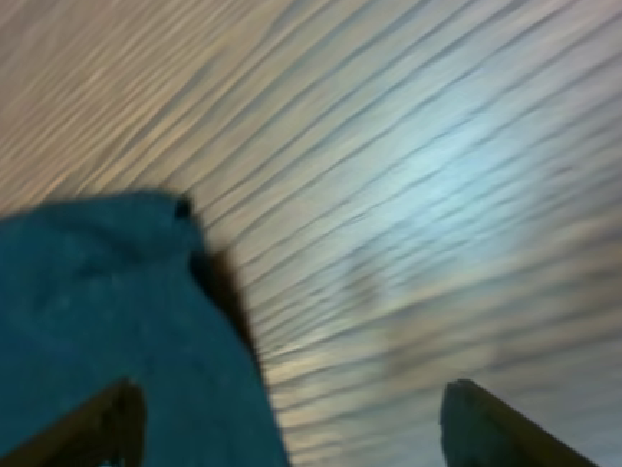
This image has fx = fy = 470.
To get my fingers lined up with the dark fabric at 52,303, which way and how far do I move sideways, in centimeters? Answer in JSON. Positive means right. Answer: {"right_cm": -12.1}
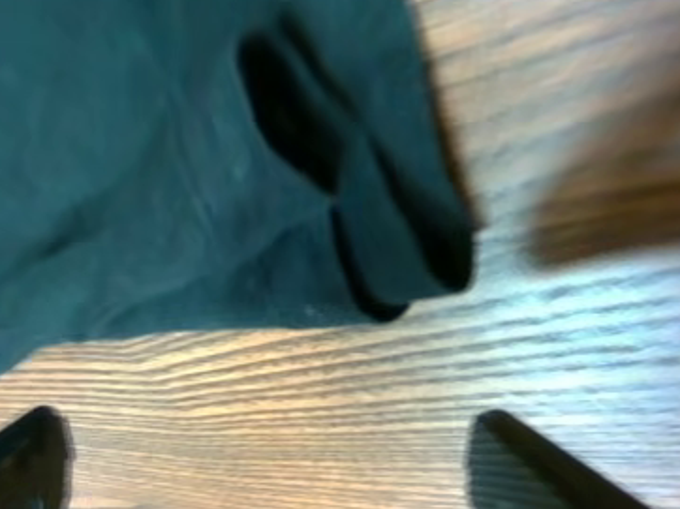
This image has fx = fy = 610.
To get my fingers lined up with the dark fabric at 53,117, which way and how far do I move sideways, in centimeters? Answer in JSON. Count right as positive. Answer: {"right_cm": -4.9}
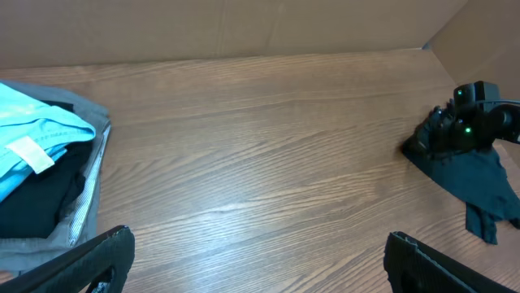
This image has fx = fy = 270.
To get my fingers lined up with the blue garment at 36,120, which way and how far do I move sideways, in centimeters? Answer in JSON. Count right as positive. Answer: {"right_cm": -31.4}
